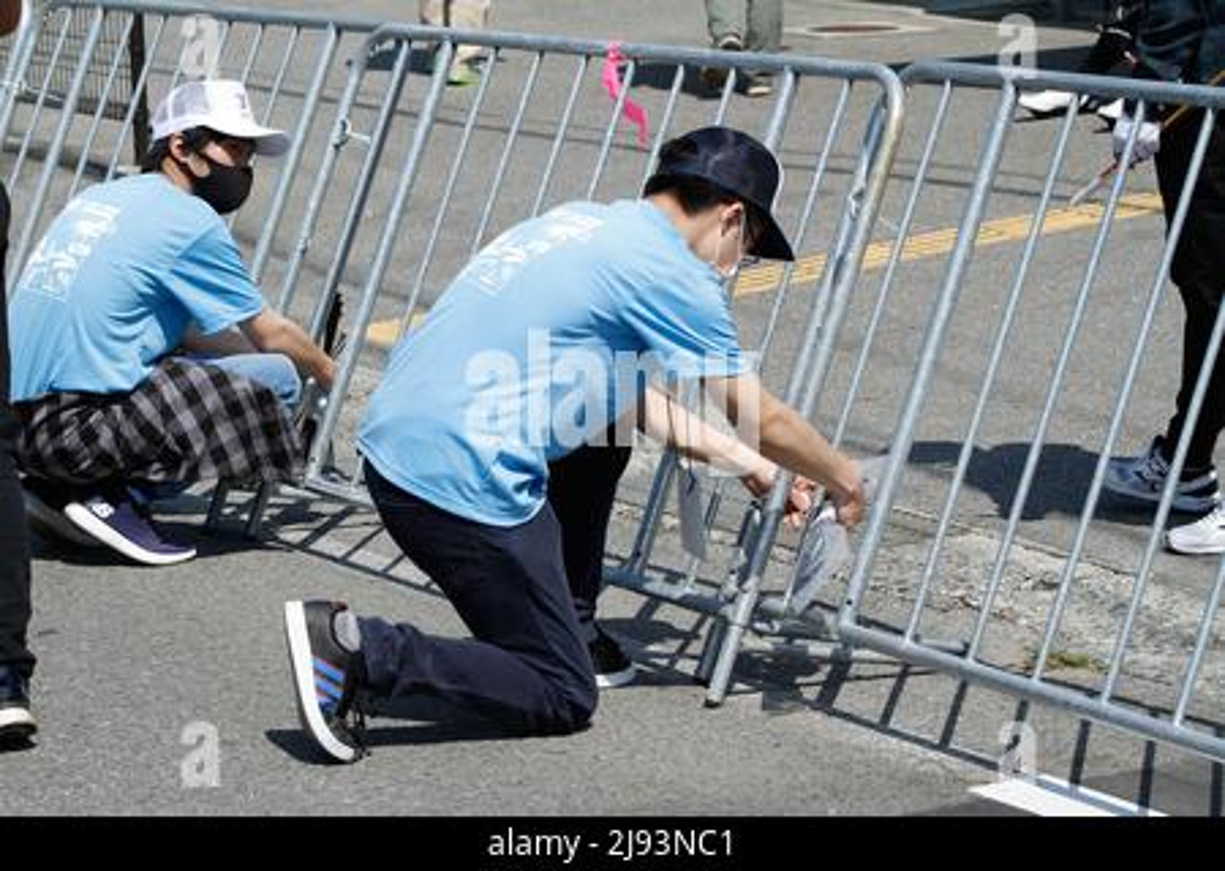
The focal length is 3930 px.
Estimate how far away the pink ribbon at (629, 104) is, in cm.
1042.0
